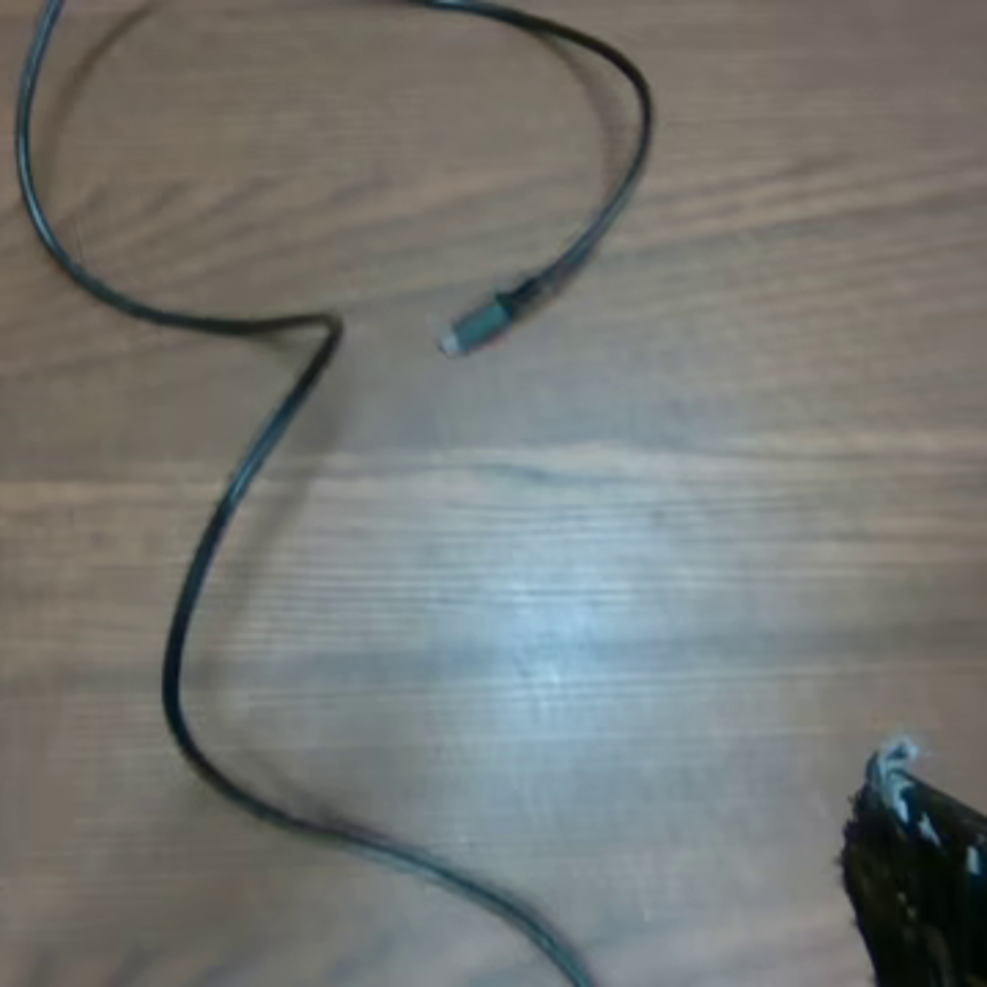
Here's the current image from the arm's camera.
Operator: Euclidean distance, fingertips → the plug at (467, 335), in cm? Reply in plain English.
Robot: The plug at (467, 335) is 26.6 cm away.
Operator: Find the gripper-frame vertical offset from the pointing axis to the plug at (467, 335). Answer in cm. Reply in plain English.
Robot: You'd move 2.4 cm down.
